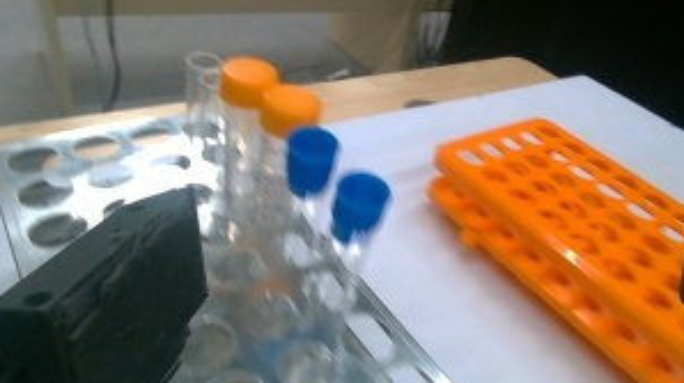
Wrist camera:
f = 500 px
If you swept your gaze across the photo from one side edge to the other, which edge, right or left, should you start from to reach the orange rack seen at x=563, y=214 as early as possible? right
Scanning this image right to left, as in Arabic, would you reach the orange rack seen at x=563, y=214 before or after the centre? before
